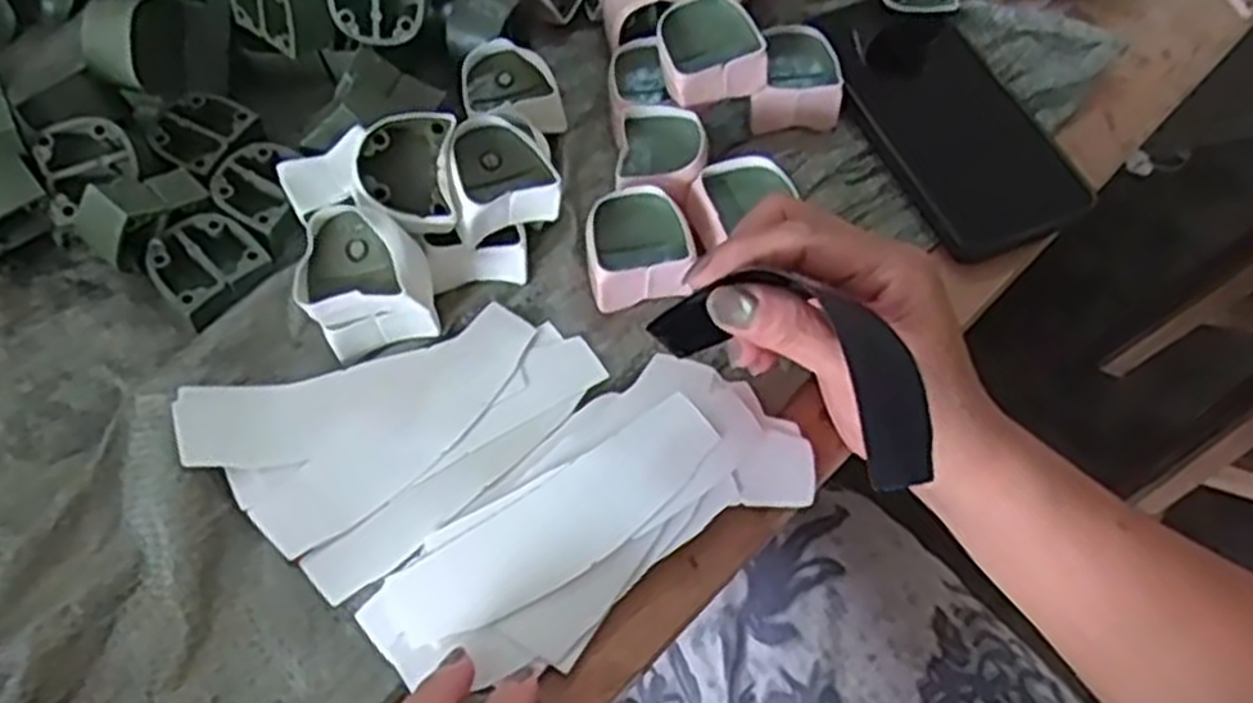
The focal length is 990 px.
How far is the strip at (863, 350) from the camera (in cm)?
34.0
